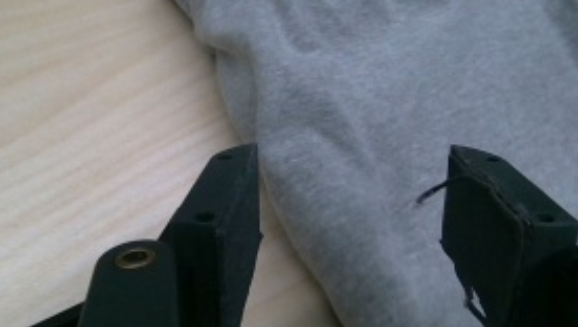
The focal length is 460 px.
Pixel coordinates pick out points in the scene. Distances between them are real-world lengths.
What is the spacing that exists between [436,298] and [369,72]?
0.320 ft

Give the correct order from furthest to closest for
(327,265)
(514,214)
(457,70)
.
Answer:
(457,70)
(327,265)
(514,214)

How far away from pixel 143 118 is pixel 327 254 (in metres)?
0.096

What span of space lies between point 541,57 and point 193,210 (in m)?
0.196

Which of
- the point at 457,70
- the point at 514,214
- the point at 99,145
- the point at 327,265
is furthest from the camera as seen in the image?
the point at 457,70

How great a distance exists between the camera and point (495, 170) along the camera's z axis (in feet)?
0.283

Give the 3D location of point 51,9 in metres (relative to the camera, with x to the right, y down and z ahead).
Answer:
(-0.102, -0.066, 0.200)

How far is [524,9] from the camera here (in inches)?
8.42

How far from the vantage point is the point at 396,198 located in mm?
154

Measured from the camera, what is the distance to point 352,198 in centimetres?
12.7

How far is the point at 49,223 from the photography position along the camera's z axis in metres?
0.151

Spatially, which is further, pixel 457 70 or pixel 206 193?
pixel 457 70

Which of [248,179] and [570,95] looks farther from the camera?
[570,95]

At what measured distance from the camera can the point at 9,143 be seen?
0.538 ft

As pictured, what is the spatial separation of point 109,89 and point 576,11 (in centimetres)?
21.8

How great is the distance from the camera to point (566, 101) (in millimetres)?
202

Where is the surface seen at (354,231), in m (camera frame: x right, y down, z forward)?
(0.018, 0.018, 0.120)

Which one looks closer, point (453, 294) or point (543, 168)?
point (453, 294)

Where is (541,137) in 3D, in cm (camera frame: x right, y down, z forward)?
(10.9, -1.1, 18.9)

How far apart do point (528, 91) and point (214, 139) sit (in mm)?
140

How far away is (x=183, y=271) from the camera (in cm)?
7.7

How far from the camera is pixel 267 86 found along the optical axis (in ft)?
0.498

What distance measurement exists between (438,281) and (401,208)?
0.030 metres
